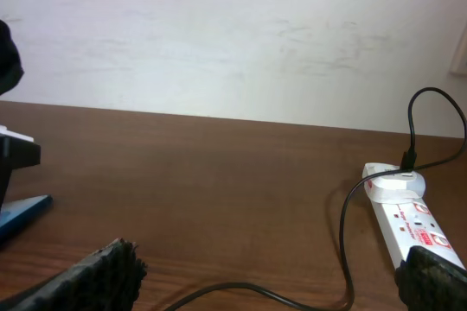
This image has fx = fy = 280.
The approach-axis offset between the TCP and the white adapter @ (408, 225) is 7.5 inches.
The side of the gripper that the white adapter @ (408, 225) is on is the right.
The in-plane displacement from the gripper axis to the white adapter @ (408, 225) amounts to 6.2 inches to the right and 5.4 inches down.
